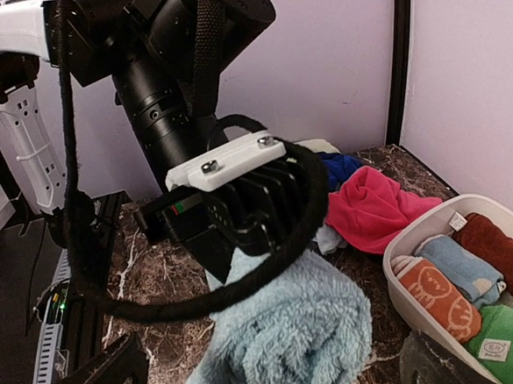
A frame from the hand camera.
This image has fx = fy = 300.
If the camera swivels sideways, in which direction, left or right, does the fluffy pale blue towel seen at (474, 276) get centred before it is lost? Answer in JSON. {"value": "right"}
If a curtain were drawn across the photo starting from the right edge, would the pink towel seen at (371, 209) be hidden before the centre is? Answer in JSON. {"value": "yes"}
To hold on to the fluffy pale blue towel seen at (474, 276) for as long as possible while panning, which way should the camera go, right or left? Answer in JSON. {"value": "right"}
To make the centring error on the pink towel seen at (371, 209) worse, should the camera be rotated right or left? Answer in JSON. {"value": "left"}
